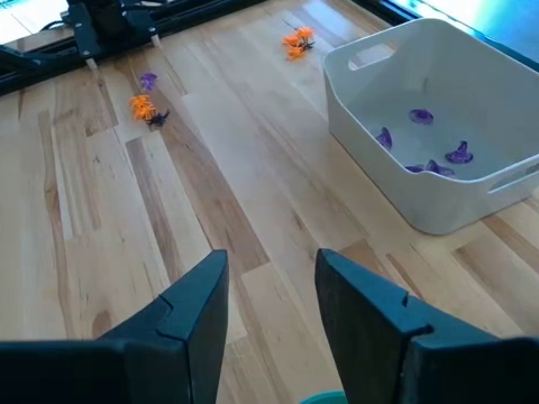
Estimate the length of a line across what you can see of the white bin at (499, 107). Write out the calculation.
Actual size ≈ 20.2 cm
Edges: (385, 30), (528, 194)
Apparent size = √((528 - 385)² + (194 - 30)²) = 218 px
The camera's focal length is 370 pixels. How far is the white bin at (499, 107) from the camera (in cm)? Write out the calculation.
Depth = focal length · actual size / apparent size = 370 · 20.2 / 218 = 34.3 cm
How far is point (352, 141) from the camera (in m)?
0.360
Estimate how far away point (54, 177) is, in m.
0.427
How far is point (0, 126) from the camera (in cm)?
50.9
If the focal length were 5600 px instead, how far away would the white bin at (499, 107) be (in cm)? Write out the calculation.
Depth = focal length · actual size / apparent size = 5600 · 20.2 / 218 = 518.9 cm
